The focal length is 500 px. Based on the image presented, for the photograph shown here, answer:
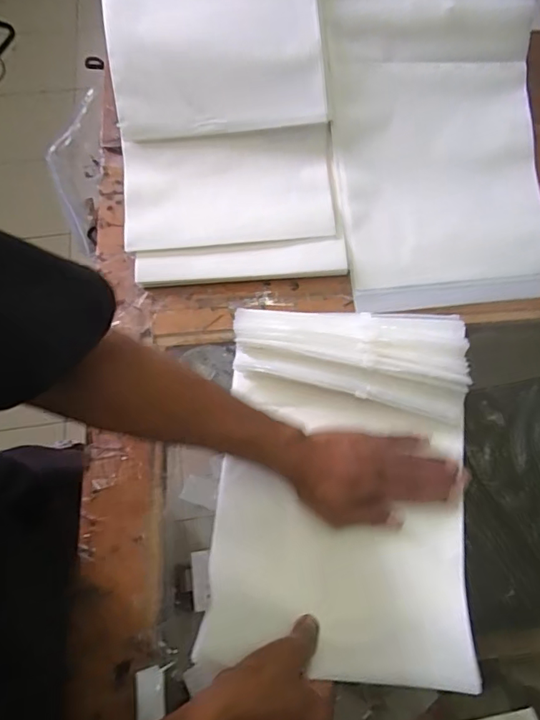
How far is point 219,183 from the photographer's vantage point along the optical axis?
0.613 metres

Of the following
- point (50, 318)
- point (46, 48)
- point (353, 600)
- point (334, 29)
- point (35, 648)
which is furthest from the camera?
point (46, 48)

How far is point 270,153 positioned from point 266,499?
408mm

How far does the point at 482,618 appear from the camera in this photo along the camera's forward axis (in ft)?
1.533

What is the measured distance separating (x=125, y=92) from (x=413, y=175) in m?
0.359

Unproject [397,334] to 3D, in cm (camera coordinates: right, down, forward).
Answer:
(13.6, -2.7, 50.8)

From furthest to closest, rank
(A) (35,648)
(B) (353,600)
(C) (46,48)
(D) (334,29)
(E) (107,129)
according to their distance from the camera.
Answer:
(C) (46,48)
(E) (107,129)
(D) (334,29)
(A) (35,648)
(B) (353,600)

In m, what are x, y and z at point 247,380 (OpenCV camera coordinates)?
(-0.021, 0.022, 0.546)

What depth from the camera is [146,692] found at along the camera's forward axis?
1.536ft

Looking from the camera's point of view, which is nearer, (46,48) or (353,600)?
(353,600)

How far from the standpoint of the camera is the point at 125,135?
612mm

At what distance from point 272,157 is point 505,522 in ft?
1.638

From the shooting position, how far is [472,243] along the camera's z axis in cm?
59.2

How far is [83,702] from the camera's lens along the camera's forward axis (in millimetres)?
472

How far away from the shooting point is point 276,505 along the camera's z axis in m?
0.501

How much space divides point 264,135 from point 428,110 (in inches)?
8.32

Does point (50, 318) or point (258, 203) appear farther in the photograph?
point (258, 203)

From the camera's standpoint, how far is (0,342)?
38.2 centimetres

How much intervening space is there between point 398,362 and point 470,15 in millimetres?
441

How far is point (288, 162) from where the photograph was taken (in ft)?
1.982

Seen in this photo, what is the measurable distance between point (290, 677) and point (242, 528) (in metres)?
0.140

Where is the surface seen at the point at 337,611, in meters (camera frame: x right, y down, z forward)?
(0.066, 0.236, 0.466)

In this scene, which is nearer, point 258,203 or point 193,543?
point 193,543
